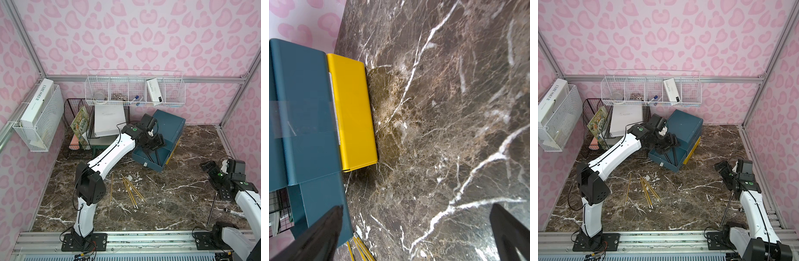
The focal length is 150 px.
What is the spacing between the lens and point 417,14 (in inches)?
8.64

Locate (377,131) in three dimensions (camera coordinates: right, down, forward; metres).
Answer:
(-0.045, 0.002, 0.319)

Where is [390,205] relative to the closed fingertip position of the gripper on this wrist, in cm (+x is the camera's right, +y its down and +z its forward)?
(-2.7, 9.5, 21.1)

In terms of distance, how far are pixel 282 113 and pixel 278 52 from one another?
3.43 inches

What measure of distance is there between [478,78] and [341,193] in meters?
0.256

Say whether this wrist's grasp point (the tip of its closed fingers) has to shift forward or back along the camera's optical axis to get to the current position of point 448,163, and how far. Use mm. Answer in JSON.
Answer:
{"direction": "forward", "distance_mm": 105}

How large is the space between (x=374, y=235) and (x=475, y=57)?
40.8 cm

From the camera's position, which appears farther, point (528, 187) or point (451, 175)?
point (451, 175)

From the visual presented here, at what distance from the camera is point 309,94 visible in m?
0.249

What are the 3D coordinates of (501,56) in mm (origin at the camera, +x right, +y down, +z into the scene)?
(107, -73, 144)

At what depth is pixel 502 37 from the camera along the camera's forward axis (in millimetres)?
142

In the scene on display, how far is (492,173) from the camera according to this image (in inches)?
6.22

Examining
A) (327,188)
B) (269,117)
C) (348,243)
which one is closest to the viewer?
(269,117)

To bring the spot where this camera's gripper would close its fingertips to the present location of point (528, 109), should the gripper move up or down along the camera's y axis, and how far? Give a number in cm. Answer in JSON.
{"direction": "up", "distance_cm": 7.0}

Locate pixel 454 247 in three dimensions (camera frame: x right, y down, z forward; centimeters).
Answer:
(8.0, 15.7, 20.3)

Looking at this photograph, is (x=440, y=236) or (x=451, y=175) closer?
(x=451, y=175)

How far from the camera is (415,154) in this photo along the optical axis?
24.5cm

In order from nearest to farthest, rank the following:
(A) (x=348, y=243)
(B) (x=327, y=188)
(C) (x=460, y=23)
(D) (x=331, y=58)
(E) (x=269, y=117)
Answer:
1. (C) (x=460, y=23)
2. (E) (x=269, y=117)
3. (B) (x=327, y=188)
4. (D) (x=331, y=58)
5. (A) (x=348, y=243)

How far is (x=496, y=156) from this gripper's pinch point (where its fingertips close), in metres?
0.118

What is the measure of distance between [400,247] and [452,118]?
0.264 m

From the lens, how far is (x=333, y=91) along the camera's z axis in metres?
0.277

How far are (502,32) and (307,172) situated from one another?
0.287 m

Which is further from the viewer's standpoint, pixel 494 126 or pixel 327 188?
pixel 327 188

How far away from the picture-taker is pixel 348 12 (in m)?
0.374

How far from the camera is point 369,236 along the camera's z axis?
0.385 metres

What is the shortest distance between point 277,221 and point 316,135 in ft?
1.184

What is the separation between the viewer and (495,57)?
14.8cm
